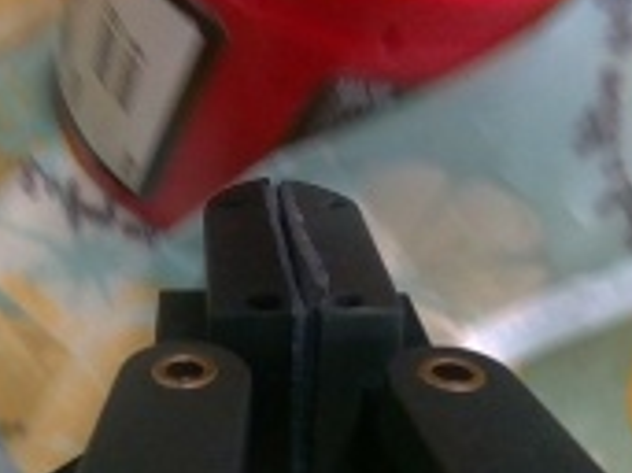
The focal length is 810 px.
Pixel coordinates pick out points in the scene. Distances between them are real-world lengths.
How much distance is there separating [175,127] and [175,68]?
0.040 feet

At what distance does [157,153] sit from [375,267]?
4.2 cm

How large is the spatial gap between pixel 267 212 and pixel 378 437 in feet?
0.137

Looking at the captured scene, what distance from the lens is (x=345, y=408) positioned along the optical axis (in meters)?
0.085

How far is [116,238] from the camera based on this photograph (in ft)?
0.446

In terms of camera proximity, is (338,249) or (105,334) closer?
(338,249)

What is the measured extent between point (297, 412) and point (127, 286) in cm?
5.7

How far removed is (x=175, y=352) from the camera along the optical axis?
0.260 feet

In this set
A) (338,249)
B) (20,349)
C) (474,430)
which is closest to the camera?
(474,430)

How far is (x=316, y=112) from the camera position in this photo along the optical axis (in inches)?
4.03

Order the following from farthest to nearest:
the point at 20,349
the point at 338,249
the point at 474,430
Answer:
the point at 20,349, the point at 338,249, the point at 474,430

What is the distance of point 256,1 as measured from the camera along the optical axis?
8.6 cm

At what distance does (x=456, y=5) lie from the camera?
0.086m

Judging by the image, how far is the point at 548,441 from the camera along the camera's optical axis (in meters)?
0.068

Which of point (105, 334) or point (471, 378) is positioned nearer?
point (471, 378)

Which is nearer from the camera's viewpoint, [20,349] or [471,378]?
[471,378]

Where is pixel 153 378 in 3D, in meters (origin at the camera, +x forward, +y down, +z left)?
(0.074, 0.014, 0.015)

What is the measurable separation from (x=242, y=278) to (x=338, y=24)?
0.098 ft

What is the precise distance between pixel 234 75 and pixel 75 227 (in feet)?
0.169

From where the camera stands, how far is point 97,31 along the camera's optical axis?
10.7 cm

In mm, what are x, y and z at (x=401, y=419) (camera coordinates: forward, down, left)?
(72, 16, -7)

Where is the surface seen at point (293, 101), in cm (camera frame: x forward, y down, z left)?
(10.0, -1.6, 0.3)

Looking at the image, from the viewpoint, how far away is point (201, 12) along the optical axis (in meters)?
0.091
